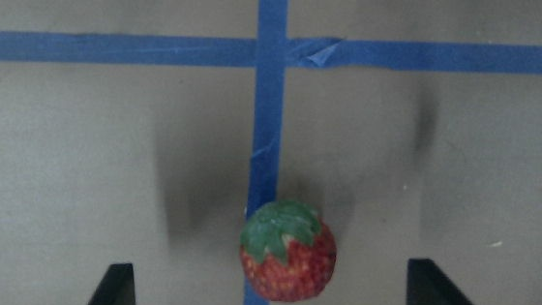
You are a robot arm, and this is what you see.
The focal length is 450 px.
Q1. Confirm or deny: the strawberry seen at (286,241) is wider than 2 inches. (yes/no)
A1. No.

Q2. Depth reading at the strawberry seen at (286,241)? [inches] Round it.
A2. ~5 inches.

